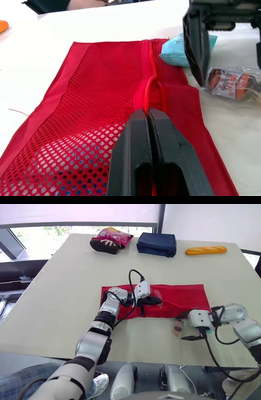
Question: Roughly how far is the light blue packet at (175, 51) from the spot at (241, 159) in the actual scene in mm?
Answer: 132

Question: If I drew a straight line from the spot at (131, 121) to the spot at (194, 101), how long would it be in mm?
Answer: 106

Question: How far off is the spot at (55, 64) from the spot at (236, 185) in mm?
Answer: 289

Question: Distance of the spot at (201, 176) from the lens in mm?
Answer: 55

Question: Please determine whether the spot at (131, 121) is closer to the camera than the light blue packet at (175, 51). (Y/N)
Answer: Y

